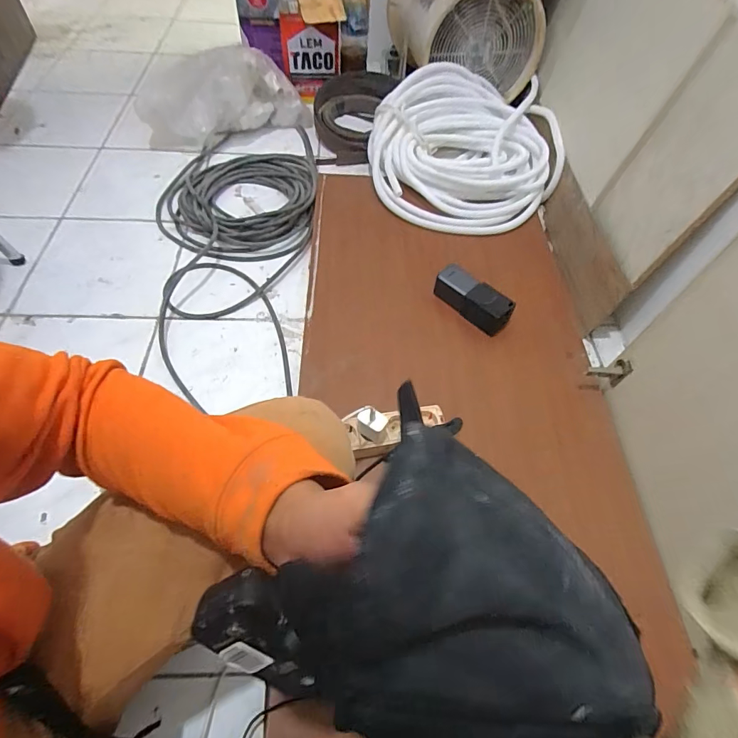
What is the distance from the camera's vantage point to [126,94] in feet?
4.45

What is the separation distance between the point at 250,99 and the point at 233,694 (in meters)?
1.45

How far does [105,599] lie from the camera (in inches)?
13.64

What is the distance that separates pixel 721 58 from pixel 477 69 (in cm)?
72.9

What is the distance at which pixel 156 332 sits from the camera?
90.1 centimetres

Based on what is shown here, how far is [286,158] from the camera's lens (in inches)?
47.27

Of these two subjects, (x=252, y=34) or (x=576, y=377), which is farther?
(x=252, y=34)

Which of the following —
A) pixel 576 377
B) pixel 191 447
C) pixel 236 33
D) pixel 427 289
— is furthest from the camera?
pixel 236 33

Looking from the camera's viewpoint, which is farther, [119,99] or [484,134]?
[119,99]

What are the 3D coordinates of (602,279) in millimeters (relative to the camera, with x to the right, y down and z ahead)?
(469, -180, 865)

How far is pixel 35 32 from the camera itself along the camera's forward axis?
1753 mm

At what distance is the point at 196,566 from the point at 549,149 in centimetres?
117.0

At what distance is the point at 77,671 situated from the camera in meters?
0.34

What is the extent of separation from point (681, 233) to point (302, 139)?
108.4 centimetres

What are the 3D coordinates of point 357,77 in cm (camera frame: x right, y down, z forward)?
(-3.7, -94.3, 139.2)

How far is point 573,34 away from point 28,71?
1734mm

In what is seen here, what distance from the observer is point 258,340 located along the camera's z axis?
0.87 meters

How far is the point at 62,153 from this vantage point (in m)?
1.22

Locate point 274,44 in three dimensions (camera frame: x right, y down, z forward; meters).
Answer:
(-0.296, -1.015, 1.344)

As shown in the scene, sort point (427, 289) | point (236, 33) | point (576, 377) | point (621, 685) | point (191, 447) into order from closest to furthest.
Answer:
point (621, 685), point (191, 447), point (576, 377), point (427, 289), point (236, 33)

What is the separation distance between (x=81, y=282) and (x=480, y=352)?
0.89 m

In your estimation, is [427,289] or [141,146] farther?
[141,146]

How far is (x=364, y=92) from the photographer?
1366mm
